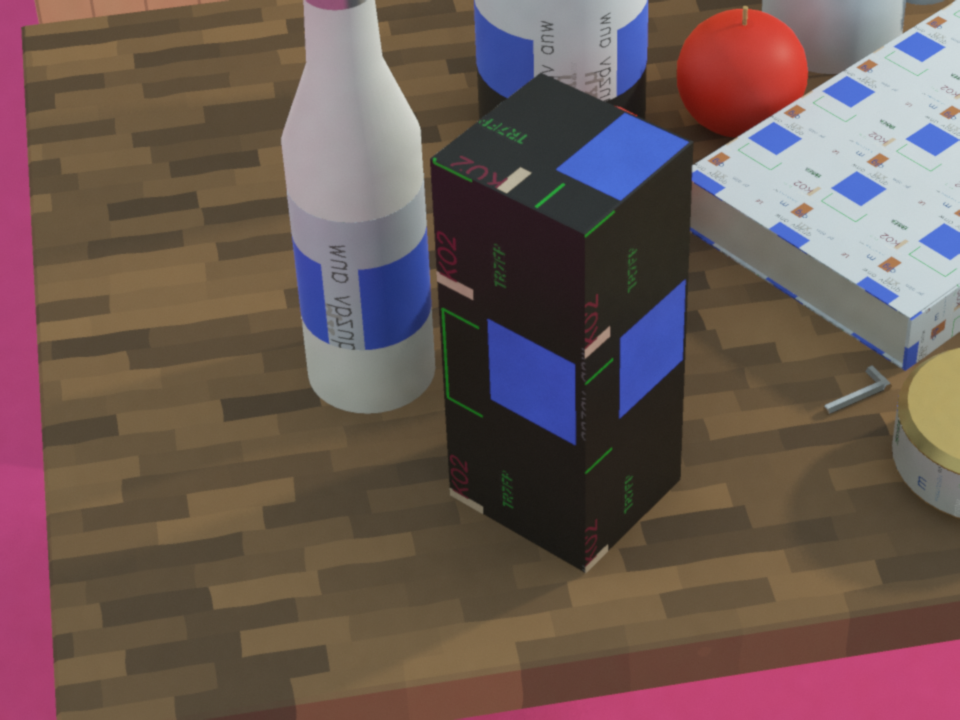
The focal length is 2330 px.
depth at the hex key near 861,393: 1070 mm
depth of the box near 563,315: 907 mm
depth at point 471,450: 1005 mm
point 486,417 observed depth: 983 mm
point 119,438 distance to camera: 1071 mm
